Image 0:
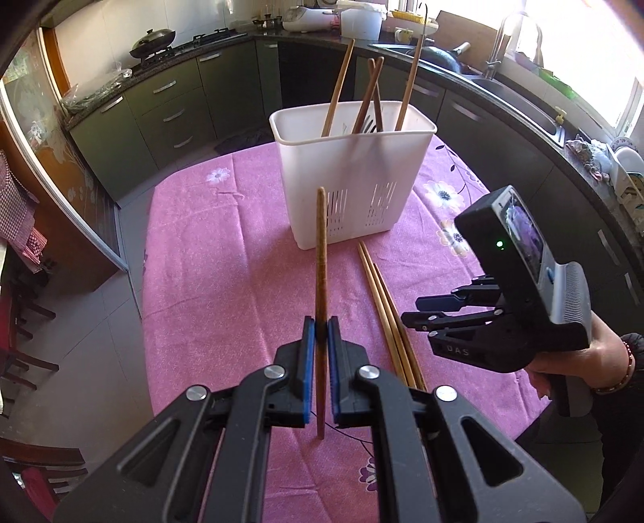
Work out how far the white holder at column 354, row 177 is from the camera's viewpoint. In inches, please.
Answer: 8.3 in
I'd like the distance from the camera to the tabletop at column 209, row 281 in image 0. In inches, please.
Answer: 11.0 in
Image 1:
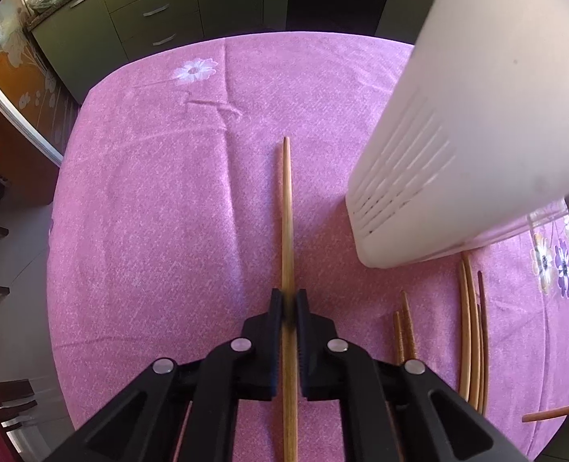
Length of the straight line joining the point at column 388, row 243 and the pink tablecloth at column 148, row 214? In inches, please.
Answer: 5.3 in
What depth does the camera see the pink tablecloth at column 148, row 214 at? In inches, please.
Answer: 5.5 in
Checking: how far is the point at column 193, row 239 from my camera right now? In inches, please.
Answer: 5.3 in
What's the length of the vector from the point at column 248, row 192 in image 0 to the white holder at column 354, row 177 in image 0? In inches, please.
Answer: 7.9 in
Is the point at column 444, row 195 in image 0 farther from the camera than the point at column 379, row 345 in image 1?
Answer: yes
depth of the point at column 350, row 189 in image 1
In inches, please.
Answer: 5.1 in
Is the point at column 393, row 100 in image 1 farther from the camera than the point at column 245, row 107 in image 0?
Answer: no
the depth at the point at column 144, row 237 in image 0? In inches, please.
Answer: 47.2 in
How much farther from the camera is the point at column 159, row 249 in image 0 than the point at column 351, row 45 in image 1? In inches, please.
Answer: 4.0 in
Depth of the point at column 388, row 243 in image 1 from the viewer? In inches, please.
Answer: 3.8 in
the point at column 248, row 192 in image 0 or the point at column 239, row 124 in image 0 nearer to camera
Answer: the point at column 248, row 192 in image 0
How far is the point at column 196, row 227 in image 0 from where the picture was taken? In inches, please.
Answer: 12.7 in
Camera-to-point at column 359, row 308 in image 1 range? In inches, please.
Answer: 5.1 in
